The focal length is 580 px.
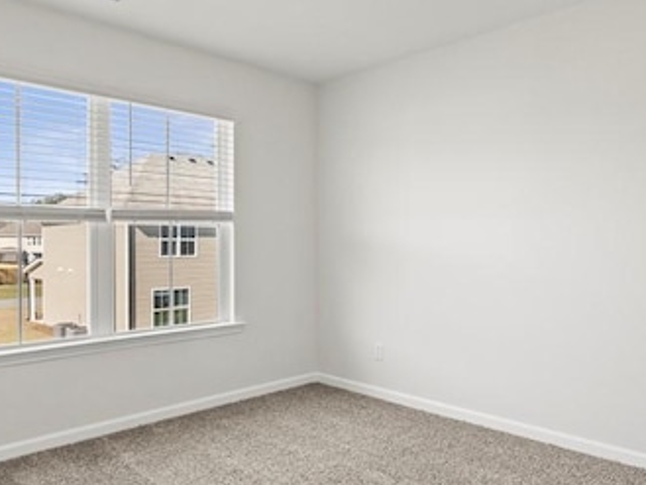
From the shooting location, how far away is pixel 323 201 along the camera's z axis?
4823 millimetres

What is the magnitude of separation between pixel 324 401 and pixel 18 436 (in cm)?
202

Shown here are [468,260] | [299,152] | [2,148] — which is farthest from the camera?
[299,152]

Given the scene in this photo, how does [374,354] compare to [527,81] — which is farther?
[374,354]

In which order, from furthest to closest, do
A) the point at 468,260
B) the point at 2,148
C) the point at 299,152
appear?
the point at 299,152
the point at 468,260
the point at 2,148

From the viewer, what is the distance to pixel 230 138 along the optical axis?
429cm

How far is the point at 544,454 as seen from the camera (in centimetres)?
321

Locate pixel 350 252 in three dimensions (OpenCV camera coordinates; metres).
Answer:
(0.22, 0.08, 4.60)

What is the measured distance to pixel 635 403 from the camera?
3.06m

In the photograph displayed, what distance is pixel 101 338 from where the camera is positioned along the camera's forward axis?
354cm

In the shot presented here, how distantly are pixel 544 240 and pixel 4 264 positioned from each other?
10.2ft

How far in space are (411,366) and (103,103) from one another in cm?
272

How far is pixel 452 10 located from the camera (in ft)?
11.1

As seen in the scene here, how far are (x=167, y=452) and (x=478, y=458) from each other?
68.2 inches

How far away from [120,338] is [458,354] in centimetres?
220

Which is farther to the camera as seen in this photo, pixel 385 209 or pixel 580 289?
pixel 385 209

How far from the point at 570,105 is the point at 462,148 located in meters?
0.74

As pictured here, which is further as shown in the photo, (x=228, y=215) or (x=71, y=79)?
(x=228, y=215)

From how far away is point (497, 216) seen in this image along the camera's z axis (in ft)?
12.1

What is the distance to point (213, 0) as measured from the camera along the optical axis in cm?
325

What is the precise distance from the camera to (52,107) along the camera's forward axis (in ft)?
11.1

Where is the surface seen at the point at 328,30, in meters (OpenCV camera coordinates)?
(0.04, -1.33, 3.70)

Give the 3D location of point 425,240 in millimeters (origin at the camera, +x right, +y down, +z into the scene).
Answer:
(718, -10, 4085)
